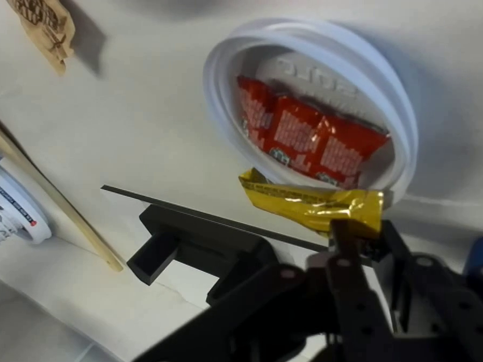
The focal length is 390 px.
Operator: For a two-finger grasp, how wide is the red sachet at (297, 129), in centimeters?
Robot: Maybe 2.3 cm.
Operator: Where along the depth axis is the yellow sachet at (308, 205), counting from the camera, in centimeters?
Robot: Approximately 16.8 cm.
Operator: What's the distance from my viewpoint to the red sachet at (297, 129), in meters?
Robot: It's roughly 0.164 m from the lens.
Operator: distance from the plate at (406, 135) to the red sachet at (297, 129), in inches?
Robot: Somewhere around 1.8 in.
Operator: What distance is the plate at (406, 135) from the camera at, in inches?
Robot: 5.6 in from the camera.
